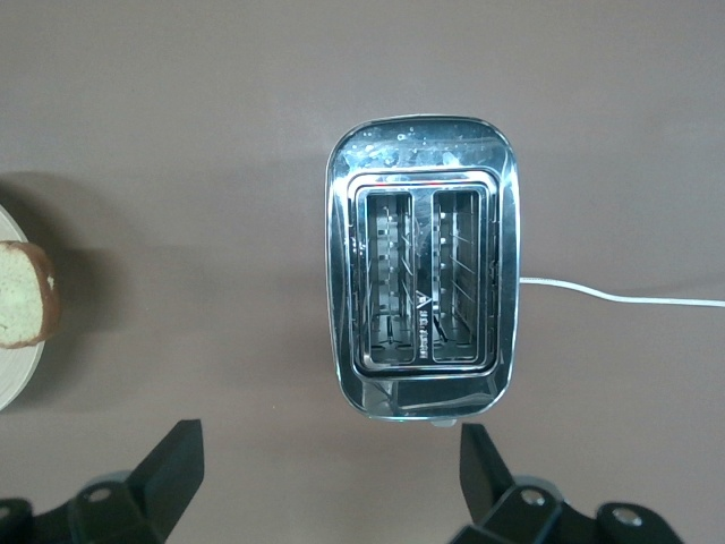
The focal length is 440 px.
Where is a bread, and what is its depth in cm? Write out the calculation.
Position in the image: (28, 291)
Opposite edges: (30, 244), (30, 345)
Size in the image = 345 - 244 = 101 px
Real size ≈ 11.8 cm
Depth = focal length · real size / size in the image = 440 · 11.8 / 101 = 51.4 cm
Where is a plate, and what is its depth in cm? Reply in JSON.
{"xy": [18, 363], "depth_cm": 54.5}
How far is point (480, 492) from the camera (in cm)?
12.4
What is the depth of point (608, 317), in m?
0.540
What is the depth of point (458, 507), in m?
0.584
